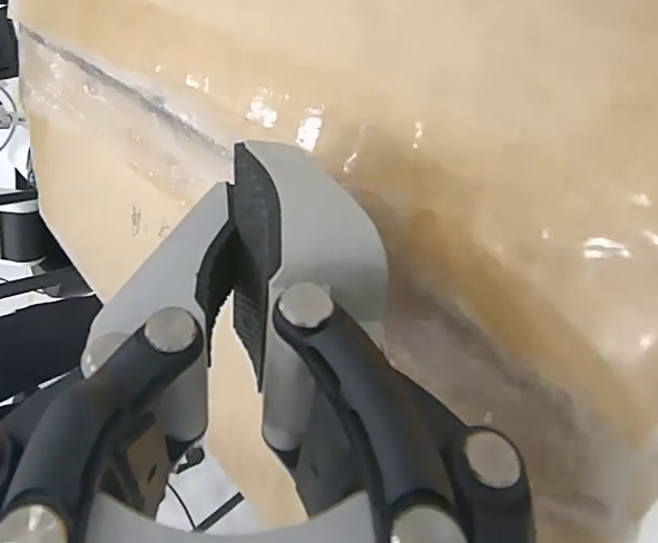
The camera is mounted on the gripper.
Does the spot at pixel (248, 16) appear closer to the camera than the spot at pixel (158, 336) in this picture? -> No
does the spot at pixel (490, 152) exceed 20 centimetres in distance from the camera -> No
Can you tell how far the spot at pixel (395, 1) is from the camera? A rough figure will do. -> The range from the camera to the spot at pixel (395, 1) is 9 centimetres.
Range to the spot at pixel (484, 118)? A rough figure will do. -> The camera sees the spot at pixel (484, 118) at a depth of 9 centimetres.
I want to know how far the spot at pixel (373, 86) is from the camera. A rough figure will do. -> Measured from the camera, the spot at pixel (373, 86) is 10 centimetres away.
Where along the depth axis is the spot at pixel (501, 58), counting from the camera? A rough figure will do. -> The camera is separated from the spot at pixel (501, 58) by 8 centimetres.
